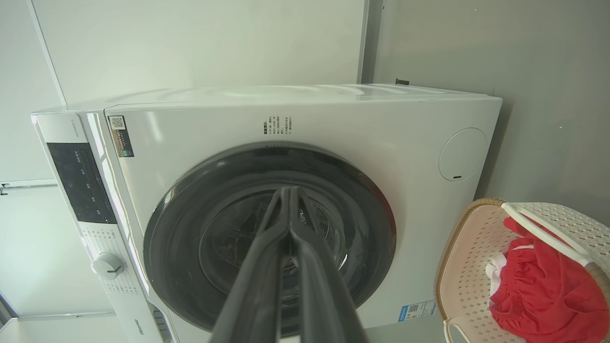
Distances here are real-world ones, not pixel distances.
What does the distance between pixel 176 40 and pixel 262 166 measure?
786 millimetres

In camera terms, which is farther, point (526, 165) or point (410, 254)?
point (410, 254)

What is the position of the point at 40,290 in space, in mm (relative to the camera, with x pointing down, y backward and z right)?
(730, -1335, -1628)

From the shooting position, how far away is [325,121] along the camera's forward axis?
17.01 inches

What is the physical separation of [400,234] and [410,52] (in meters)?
0.613

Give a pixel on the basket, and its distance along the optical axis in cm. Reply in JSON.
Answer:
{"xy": [469, 268], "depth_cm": 48.3}

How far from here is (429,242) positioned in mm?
567

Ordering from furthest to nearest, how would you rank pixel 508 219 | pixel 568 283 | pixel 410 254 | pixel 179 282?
1. pixel 410 254
2. pixel 179 282
3. pixel 508 219
4. pixel 568 283

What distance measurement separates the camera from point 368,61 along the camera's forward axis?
1.059 m

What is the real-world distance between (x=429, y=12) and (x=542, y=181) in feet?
1.852

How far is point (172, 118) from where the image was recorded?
394mm

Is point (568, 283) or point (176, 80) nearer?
point (568, 283)

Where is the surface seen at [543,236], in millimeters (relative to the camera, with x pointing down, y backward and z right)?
(75, -269, 277)

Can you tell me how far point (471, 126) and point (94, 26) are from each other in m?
1.215

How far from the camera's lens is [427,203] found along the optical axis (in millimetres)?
525

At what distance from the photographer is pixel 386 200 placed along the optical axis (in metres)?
0.483

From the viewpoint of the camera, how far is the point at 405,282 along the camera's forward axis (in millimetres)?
607

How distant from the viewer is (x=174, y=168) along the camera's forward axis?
0.422 metres
